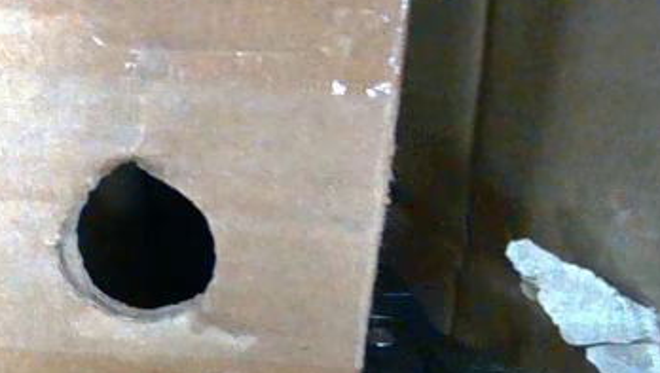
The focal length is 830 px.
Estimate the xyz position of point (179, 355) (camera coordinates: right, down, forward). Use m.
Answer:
(-0.019, 0.021, 0.103)

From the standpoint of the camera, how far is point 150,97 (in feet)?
0.30

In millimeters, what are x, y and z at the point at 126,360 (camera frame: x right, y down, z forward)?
(-26, 22, 102)

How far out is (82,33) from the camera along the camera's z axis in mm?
90

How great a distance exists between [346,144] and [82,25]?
0.108ft

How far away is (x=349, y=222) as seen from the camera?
0.329ft

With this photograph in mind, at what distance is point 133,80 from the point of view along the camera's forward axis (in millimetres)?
92

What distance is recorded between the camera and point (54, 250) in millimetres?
97

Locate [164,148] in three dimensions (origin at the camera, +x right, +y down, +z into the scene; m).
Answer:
(-0.019, -0.004, 0.095)

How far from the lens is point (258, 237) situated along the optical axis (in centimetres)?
9.9

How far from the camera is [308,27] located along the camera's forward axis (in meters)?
0.09

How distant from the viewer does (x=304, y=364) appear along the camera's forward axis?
10.5cm

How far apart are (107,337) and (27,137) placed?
27 millimetres

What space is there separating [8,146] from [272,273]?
0.115ft

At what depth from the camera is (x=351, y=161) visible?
98 millimetres
